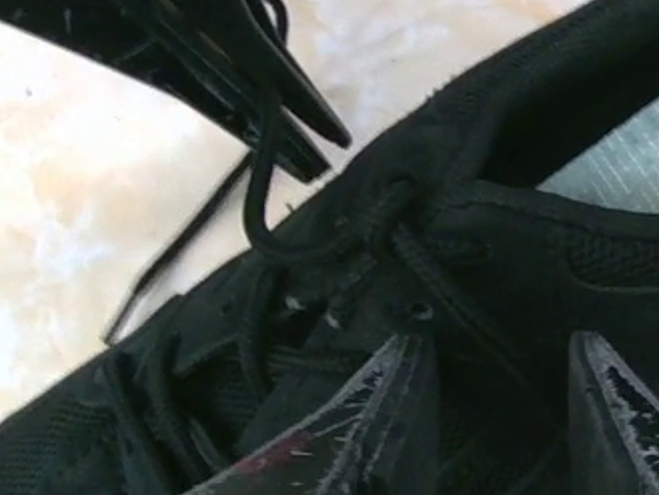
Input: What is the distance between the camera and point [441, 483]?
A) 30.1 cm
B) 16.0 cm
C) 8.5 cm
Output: B
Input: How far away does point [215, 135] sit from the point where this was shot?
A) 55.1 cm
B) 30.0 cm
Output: B
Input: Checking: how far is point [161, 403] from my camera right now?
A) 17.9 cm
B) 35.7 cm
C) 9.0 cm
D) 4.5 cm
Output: A
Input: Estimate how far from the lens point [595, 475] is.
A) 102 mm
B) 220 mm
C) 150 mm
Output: A
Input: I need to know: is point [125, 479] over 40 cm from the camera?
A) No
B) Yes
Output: A
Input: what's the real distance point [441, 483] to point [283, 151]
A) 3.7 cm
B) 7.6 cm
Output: B
